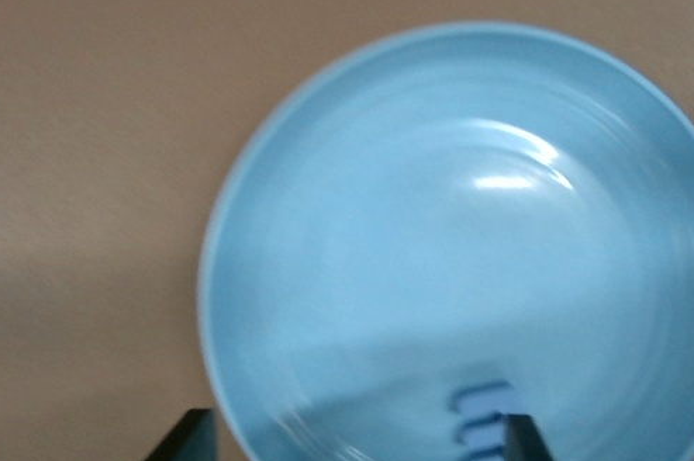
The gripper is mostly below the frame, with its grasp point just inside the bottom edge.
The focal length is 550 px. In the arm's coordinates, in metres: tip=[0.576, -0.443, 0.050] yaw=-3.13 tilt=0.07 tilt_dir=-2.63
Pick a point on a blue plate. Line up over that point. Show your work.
Blue plate: pixel (479, 210)
Going straight down, the gripper lands at: (360, 391)
Offset right in the image: about 0.048 m
Offset up in the image: about 0.069 m
Image right, in the arm's axes = (cos(yaw), sin(yaw)) = (cos(-3.13), sin(-3.13)) = (-1.000, -0.012)
Image up, in the arm's axes = (-sin(yaw), cos(yaw)) = (0.012, -1.000)
Move = offset right * image right + offset up * image up = 0.048 * (-1.000, -0.012) + 0.069 * (0.012, -1.000) = (-0.047, -0.070) m
Goal = tip + move = (0.576, -0.443) + (-0.047, -0.070) = (0.529, -0.513) m
Length of the move = sqrt((-0.047)^2 + (-0.070)^2) = 0.084 m
Already lined up (within 0.02 m)? 0.084 >= 0.02, so no
